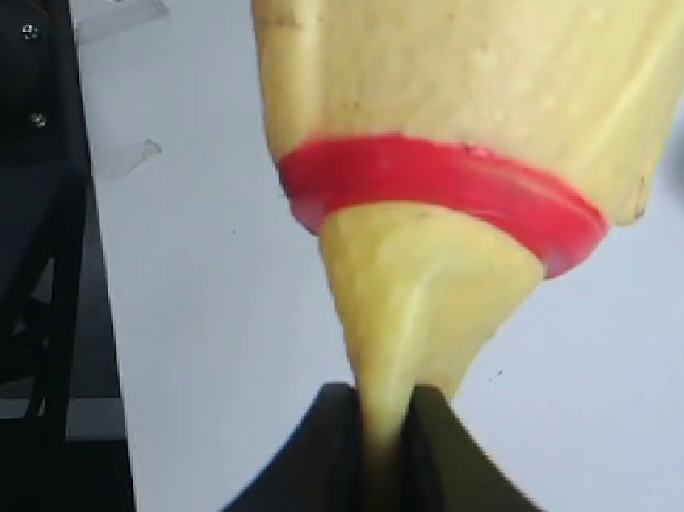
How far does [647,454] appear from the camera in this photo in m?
0.34

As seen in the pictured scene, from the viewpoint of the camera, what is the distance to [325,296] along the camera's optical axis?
1.336 ft

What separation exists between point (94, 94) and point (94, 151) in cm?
4.2

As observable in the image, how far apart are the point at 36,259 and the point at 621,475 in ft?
1.19

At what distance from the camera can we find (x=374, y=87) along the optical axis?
4.37 inches

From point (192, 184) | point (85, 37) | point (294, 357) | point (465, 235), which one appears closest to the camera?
point (465, 235)

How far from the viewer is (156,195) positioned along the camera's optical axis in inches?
17.84

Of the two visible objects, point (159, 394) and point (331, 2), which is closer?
point (331, 2)

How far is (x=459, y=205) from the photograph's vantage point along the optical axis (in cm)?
11.1

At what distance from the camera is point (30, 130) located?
1.532ft

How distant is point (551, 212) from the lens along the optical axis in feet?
0.37

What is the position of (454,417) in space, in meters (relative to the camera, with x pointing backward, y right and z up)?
(-0.104, 0.016, -0.022)

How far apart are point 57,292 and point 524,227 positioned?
46.6 centimetres

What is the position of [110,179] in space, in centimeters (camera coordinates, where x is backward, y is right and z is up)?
(-46.4, -13.8, 4.6)

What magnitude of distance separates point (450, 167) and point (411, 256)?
1.4cm

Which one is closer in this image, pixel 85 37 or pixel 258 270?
pixel 258 270

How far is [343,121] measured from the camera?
11.2cm
